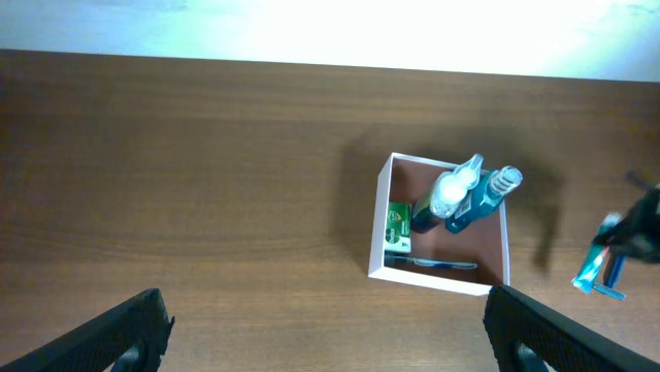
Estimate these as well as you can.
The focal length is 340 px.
The approach depth from the fingertips to the teal bottle is about 35.0 centimetres.
The teal bottle lies to the gripper's right.
